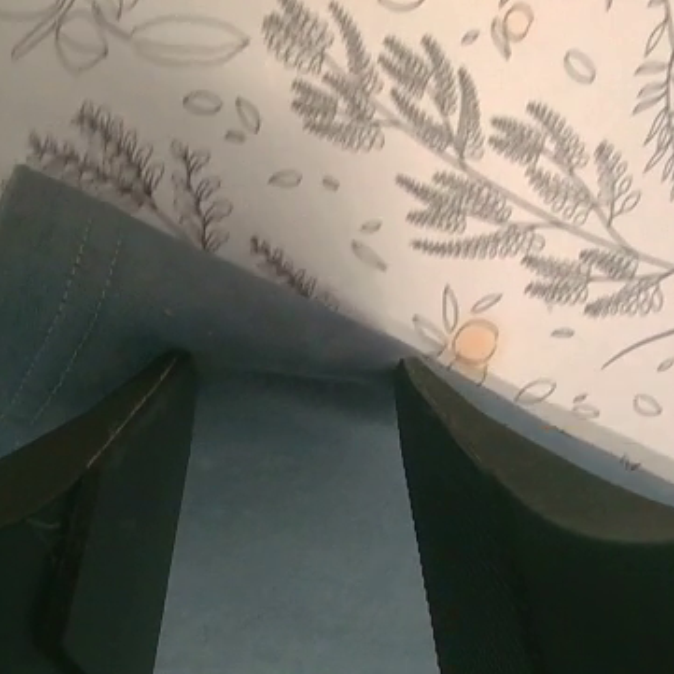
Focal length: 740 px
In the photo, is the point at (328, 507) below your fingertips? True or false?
True
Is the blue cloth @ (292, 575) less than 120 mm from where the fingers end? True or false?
True
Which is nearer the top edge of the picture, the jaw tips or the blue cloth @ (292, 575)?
The jaw tips
